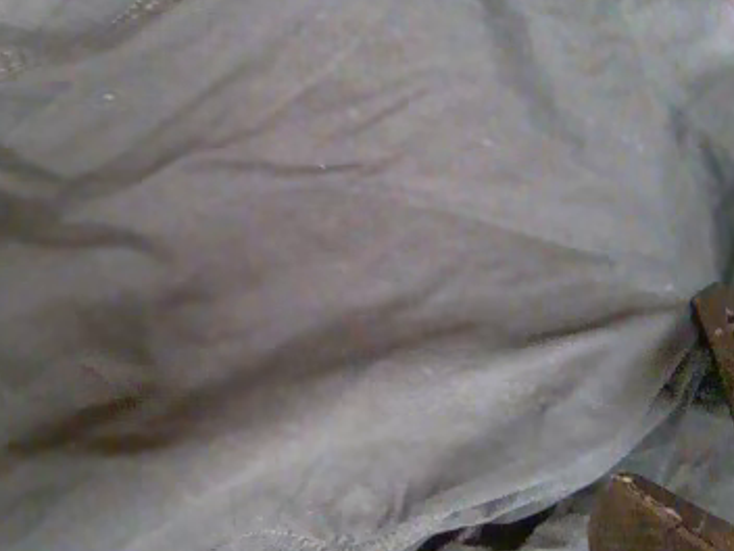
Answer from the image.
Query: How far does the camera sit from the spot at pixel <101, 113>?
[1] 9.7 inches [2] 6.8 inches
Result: [1]
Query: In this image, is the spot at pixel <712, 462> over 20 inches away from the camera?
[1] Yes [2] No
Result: [2]
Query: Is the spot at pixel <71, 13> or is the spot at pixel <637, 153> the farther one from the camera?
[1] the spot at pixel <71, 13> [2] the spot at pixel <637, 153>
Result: [2]
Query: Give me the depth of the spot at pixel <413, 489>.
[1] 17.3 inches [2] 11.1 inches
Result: [2]
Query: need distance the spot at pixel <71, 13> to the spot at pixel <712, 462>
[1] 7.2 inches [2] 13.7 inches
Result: [2]
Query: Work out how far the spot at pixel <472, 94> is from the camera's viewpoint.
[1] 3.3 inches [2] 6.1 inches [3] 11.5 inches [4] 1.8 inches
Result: [3]
